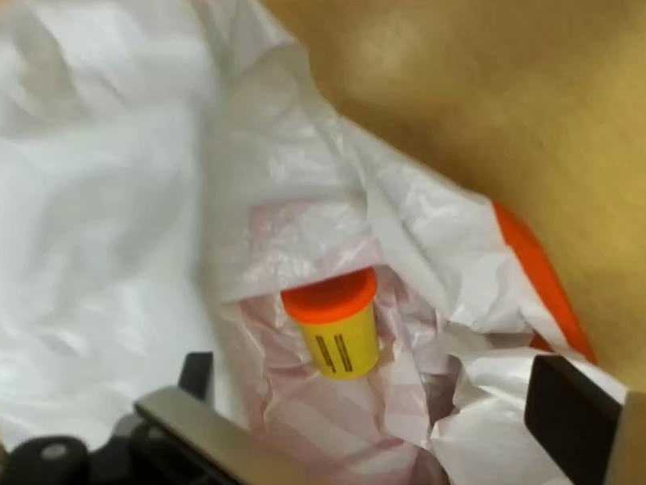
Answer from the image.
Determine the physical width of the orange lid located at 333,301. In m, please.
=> 0.02 m or so.
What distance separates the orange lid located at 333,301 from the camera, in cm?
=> It's about 30 cm away.
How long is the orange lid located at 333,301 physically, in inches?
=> It measures roughly 2 in.
